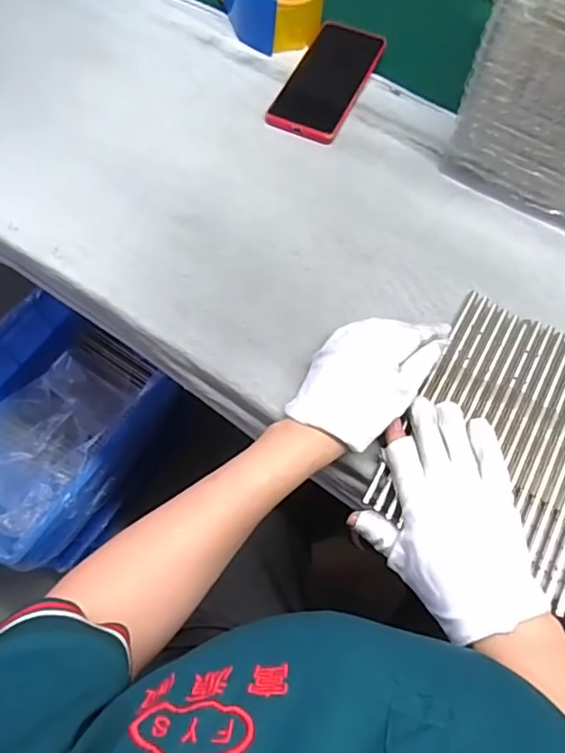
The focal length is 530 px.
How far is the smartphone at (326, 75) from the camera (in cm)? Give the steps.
Edges: (357, 29), (294, 134)
Actual size across the line of sight ≈ 13.2 cm
Size in the image = √((357 - 294)² + (134 - 29)²) = 122 px
Distance = focal length · actual size / size in the image = 530 · 13.2 / 122 = 57.3 cm
